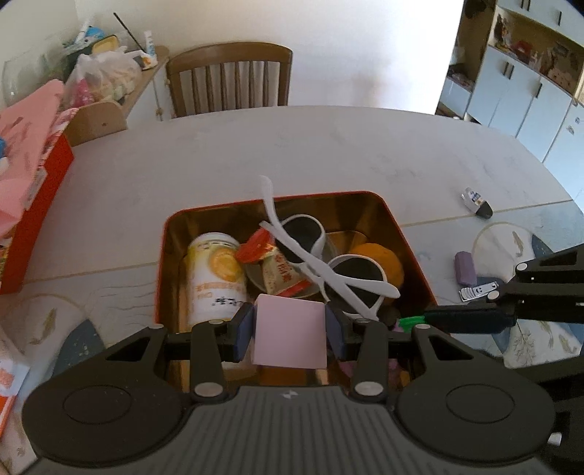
1. What is the direct line distance between the nail clipper at pixel (477, 291) and the red tin at pixel (395, 242)? In centimetres, please. A rough figure will do.
13 cm
2. What is the direct line distance between the purple eraser at pixel (465, 269) and the wooden chair at pixel (230, 52)? In centimetres, please. A rough figure will do.
97 cm
3. What is the direct line distance between the small black-tipped bottle at pixel (476, 203) and the yellow can at pixel (215, 278)? In centimetres, please. A rough figure will do.
34 cm
4. What is the direct line distance between the snack packet at pixel (281, 274) and the surface at (504, 158)? In centimetres, please. A rough figure will do.
57 cm
5. What is the direct line distance between the surface at (305, 436) and the surface at (168, 54)? In centimetres, please. A rough figure will do.
110 cm
6. What is the direct line distance between the surface at (171, 28) and the surface at (490, 257)? In centimetres, please. A rough figure will do.
112 cm
7. For this photo, is the surface at (171, 28) or the small black-tipped bottle at pixel (476, 203) closer to the camera?
the small black-tipped bottle at pixel (476, 203)
8. does the nail clipper at pixel (477, 291) sit further than 41 cm away from the lens
Answer yes or no.
no
